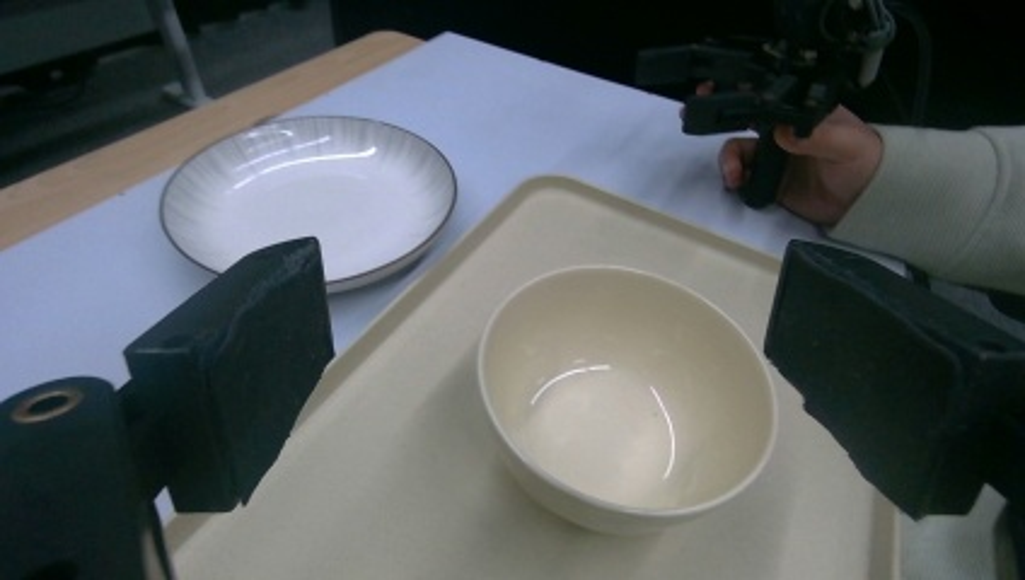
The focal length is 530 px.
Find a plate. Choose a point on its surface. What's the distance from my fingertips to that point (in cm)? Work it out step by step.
Where the fingertips would meet: pixel (535, 267), depth: about 10.8 cm
Plate: pixel (344, 180), depth: about 38.9 cm
Forward = object depth - fingertip depth = 38.9 - 10.8 = 28.1 cm
Right of the fingertips: about -13.0 cm
Down from the fingertips: about -7.7 cm
Distance = sqrt(forward^2 + right^2 + down^2) = sqrt(28.1^2 + (-13.0)^2 + (-7.7)^2) = 31.9 cm
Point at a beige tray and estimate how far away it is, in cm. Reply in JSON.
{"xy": [390, 501], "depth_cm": 23.2}
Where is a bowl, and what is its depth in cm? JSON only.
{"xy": [627, 392], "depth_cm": 27.9}
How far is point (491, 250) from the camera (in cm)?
35.2
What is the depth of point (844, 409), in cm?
8.1
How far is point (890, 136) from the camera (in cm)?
35.5
